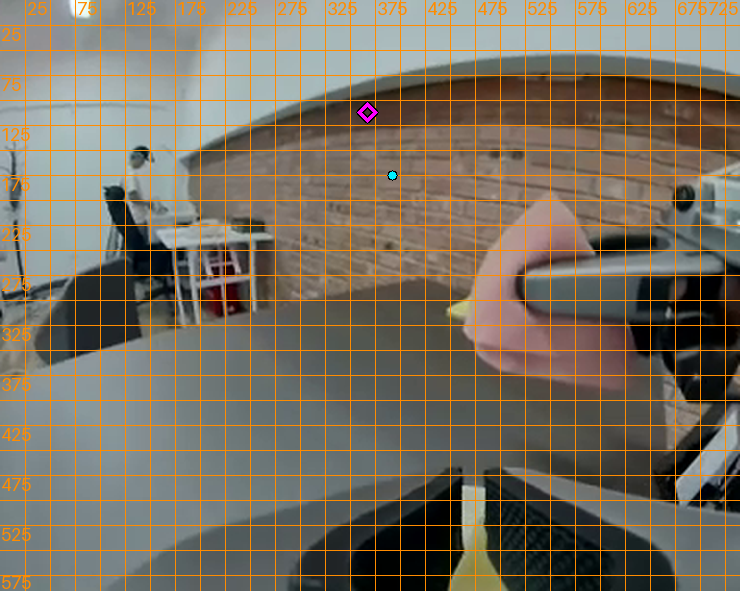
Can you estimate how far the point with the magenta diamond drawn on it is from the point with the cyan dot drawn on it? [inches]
Roughly 12.7in.
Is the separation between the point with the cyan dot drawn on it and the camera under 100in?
Yes
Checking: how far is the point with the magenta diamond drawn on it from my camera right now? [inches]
The depth is 45.8in.
